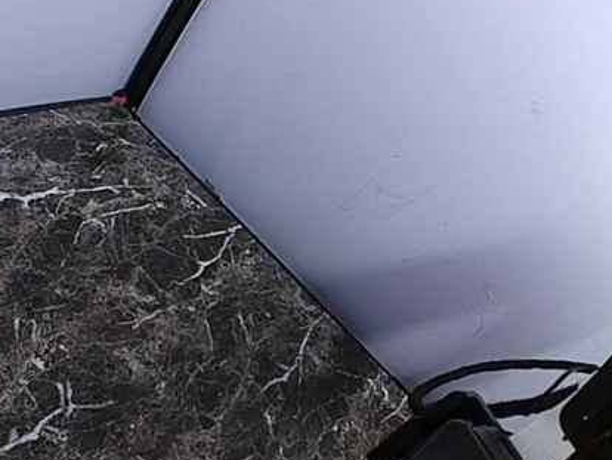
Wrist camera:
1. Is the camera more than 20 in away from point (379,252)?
Yes
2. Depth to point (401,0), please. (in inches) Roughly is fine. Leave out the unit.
25
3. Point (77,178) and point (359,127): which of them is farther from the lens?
point (359,127)
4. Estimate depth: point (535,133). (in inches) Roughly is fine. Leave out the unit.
24
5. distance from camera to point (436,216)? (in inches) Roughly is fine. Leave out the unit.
27
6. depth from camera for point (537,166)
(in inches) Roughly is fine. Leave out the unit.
24
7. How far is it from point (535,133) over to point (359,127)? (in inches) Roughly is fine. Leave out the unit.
10
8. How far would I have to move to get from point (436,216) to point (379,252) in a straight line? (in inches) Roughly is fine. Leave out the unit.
4
